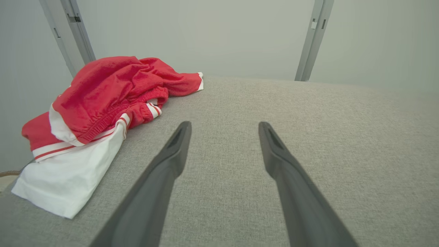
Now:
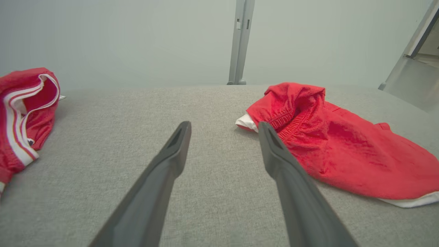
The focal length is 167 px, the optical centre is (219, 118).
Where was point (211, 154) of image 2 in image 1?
[296, 132]
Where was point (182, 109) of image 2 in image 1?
[264, 95]
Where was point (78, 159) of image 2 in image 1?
[189, 120]
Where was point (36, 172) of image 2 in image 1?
[161, 124]
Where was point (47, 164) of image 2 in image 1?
[168, 121]
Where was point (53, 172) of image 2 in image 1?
[173, 126]
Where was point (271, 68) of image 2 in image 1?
[343, 70]
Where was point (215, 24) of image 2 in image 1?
[290, 23]
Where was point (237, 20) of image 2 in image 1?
[313, 19]
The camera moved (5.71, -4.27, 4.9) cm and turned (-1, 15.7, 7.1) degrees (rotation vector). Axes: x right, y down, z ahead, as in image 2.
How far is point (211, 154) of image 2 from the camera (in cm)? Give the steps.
Match in image 1: (296, 132)
Lens distortion: small
Corrected for the turn = (296, 132) rotated by (1, -15.7, -7.1) degrees = (247, 122)
Disparity in x = 247 − 211 = 36 px
Pixels from centre = 247 − 219 = 28 px
Depth = (focal length × move right − pixels from centre × move ahead) / disparity = (167 × 5.71 − 28 × 4.9) / 36 = (953.57 − 137.2) / 36 = 816.37 / 36 = 22.7 cm
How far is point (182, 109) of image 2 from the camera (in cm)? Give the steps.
Match in image 1: (264, 95)
Lens distortion: small
Corrected for the turn = (264, 95) rotated by (1, -15.7, -7.1) degrees = (214, 90)
Disparity in x = 214 − 182 = 32 px
Pixels from centre = 214 − 219 = -5 px
Depth = (focal length × move right − pixels from centre × move ahead) / disparity = (167 × 5.71 − (-5) × 4.9) / 32 = (953.57 − (-24.5)) / 32 = 978.07 / 32 = 30.6 cm
